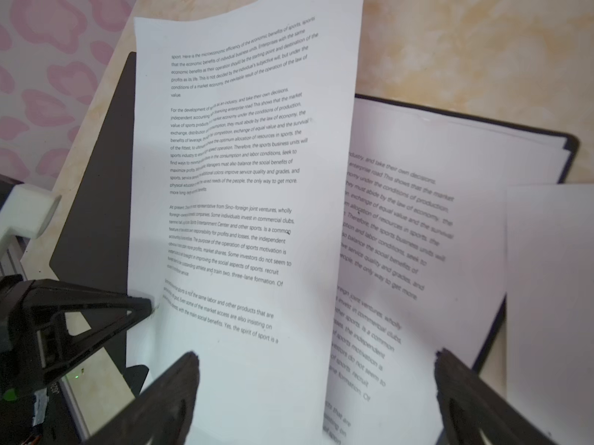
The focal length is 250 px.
Report the page at column 246, row 78's offset above or below the gripper's aim line in the gripper's own frame.
A) 9.6 cm up B) 9.6 cm down
=> A
Sideways, where's the page at column 246, row 78 compared to the fingertips?
A) 5.4 cm left B) 5.4 cm right
=> A
How much distance separates the camera from the page at column 246, row 78?
A) 8.6 cm B) 5.6 cm C) 20.6 cm D) 13.3 cm
=> C
